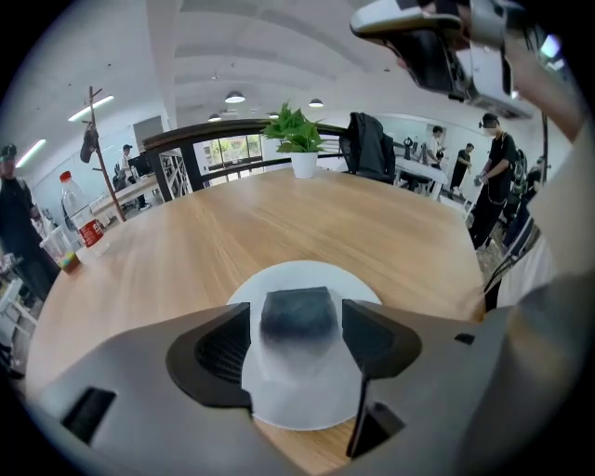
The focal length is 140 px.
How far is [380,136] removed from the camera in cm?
99.6

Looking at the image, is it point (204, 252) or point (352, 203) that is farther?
point (352, 203)

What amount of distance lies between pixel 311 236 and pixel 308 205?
0.384 feet

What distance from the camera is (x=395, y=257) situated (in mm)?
183

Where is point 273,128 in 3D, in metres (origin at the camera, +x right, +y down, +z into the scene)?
(-0.077, -0.368, 0.411)

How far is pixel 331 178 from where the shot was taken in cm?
53.7

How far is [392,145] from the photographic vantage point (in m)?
1.020

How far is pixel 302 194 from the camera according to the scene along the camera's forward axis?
1.255ft

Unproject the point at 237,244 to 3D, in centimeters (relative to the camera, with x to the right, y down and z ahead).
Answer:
(-9.4, 1.5, 21.5)

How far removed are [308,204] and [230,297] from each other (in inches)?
10.05

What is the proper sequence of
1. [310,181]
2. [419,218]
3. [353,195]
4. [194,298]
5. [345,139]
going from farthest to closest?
1. [345,139]
2. [310,181]
3. [353,195]
4. [419,218]
5. [194,298]

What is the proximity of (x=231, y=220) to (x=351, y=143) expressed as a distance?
125.2cm

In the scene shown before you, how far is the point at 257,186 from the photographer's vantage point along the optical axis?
0.466 m

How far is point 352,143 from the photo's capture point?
1.041 meters

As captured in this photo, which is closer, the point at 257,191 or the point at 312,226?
the point at 312,226

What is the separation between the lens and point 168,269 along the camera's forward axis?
0.557ft

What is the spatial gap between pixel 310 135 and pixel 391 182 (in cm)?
55.1

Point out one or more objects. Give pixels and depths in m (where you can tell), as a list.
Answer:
- small dark grey block (297,312)
- white plate (307,275): 0.154 m
- red-capped bottle (78,212)
- potted green plant (301,149): 0.466 m
